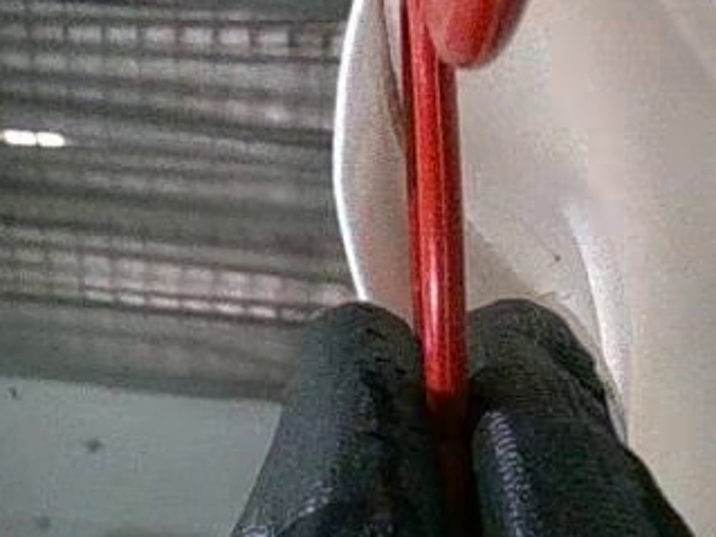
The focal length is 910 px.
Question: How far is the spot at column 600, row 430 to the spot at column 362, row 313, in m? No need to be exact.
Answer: 0.02

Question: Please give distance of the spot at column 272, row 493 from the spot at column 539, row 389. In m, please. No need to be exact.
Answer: 0.02

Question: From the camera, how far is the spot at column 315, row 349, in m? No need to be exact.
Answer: 0.08

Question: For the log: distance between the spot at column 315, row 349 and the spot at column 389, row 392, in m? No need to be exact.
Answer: 0.01

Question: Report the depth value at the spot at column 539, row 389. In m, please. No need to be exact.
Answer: 0.07

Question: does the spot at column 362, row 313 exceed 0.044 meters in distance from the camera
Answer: yep

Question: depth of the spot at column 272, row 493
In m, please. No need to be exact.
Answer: 0.07

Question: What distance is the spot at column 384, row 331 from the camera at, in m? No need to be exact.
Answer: 0.08

